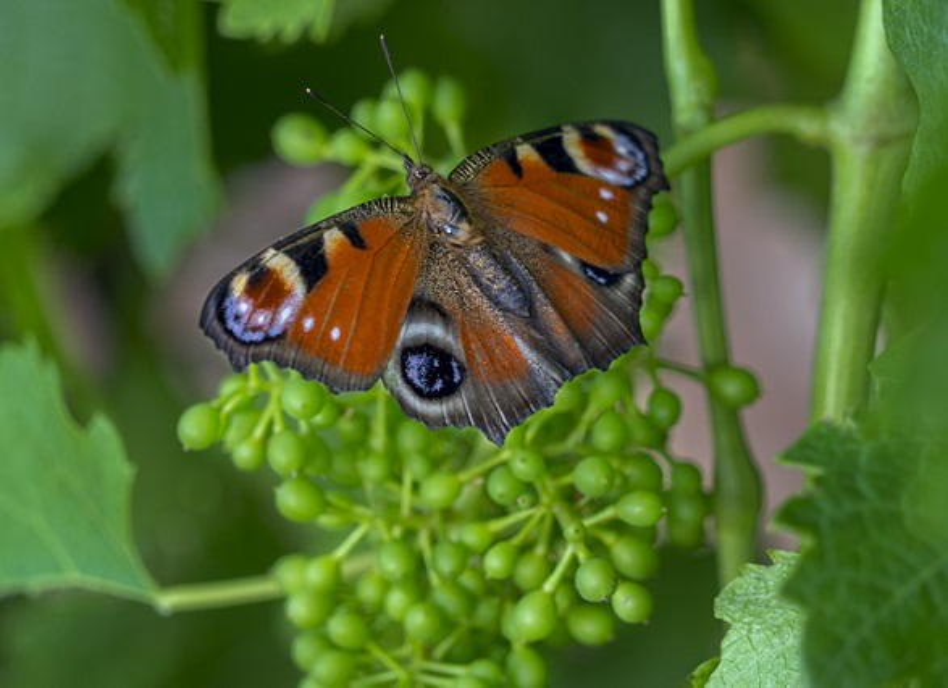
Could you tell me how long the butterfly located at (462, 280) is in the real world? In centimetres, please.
5.1
